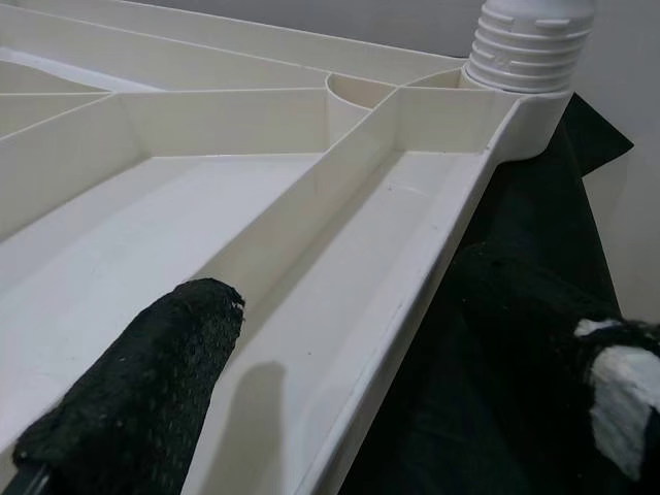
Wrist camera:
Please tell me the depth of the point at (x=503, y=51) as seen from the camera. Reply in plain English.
From the lens, the point at (x=503, y=51) is about 19.6 cm away.
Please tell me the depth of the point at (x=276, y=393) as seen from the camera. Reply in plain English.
From the lens, the point at (x=276, y=393) is about 11.6 cm away.
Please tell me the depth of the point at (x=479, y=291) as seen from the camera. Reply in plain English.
From the lens, the point at (x=479, y=291) is about 8.8 cm away.
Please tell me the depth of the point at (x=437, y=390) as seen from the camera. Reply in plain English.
From the lens, the point at (x=437, y=390) is about 12.4 cm away.
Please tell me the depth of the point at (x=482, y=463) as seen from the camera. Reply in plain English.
From the lens, the point at (x=482, y=463) is about 10.7 cm away.
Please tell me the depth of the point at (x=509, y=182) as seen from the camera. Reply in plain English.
From the lens, the point at (x=509, y=182) is about 21.8 cm away.
